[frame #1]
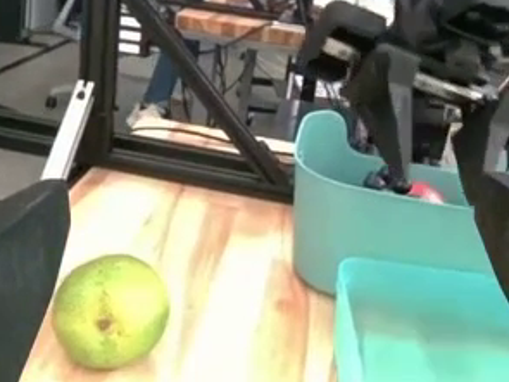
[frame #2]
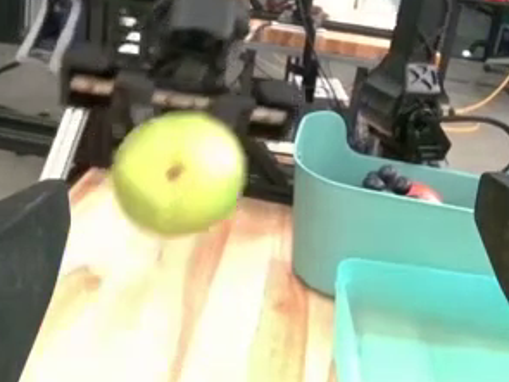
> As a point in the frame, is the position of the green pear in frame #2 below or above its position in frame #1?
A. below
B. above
B
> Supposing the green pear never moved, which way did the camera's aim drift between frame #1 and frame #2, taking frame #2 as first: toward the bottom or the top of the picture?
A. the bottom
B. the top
B
